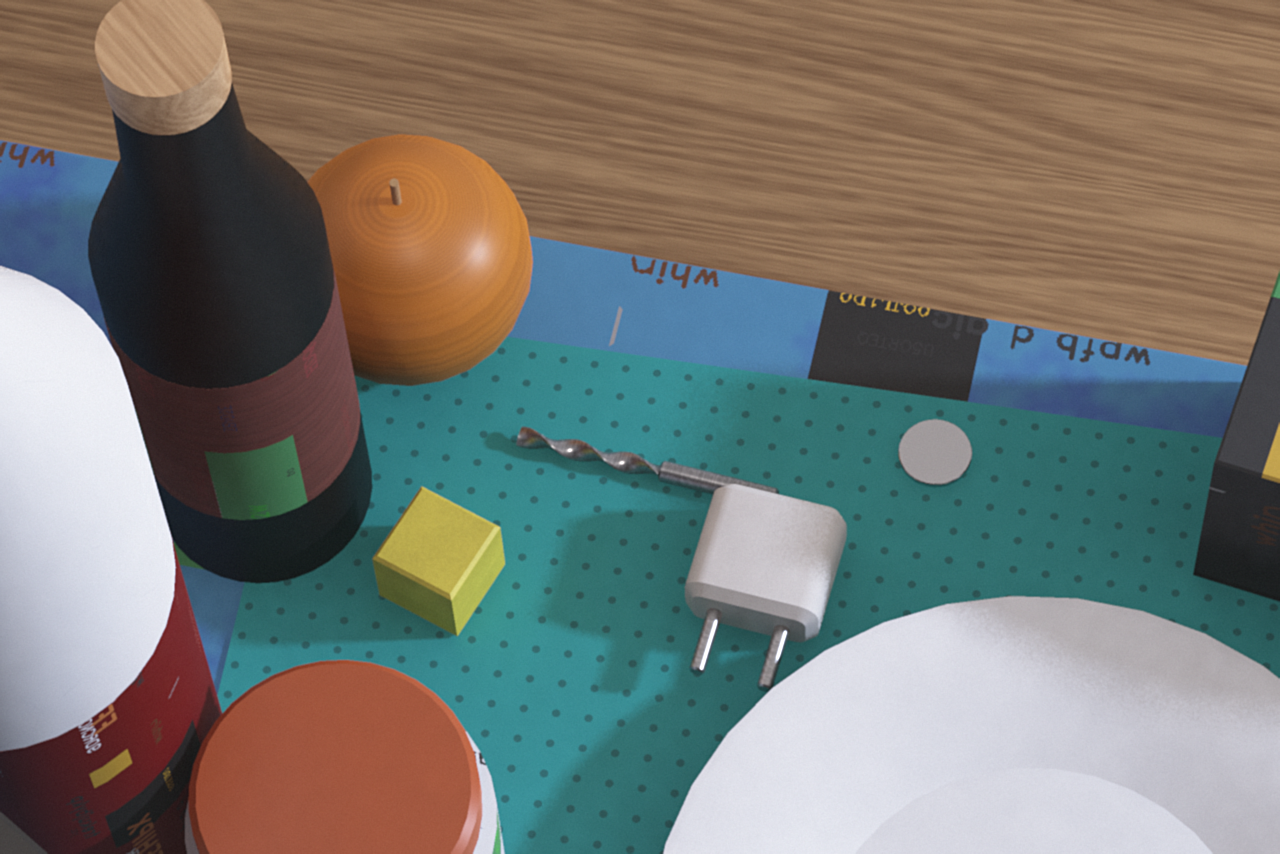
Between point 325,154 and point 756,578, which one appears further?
point 325,154

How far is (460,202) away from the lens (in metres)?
1.192

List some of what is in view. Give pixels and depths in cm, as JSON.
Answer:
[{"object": "cube", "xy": [439, 561], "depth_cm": 118.3}]

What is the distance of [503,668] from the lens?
47.06 inches

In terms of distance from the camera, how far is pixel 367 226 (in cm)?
118.7

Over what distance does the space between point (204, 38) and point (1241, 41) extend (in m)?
1.410

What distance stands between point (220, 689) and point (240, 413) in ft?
0.350

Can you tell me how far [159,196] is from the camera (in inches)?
41.42

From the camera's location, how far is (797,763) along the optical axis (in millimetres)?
1165

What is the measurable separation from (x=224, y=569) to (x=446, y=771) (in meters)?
0.153

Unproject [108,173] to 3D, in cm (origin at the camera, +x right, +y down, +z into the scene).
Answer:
(-15.5, -7.4, 127.3)

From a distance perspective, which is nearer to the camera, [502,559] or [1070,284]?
[502,559]

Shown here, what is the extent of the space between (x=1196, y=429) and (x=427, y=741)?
264 millimetres

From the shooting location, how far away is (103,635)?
0.997 m

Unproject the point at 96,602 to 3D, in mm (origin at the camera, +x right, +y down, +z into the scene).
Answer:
(-122, 39, 983)

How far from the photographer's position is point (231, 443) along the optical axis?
3.721ft

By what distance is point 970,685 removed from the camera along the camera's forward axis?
46.26 inches

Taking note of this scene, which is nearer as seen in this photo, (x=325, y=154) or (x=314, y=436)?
(x=314, y=436)
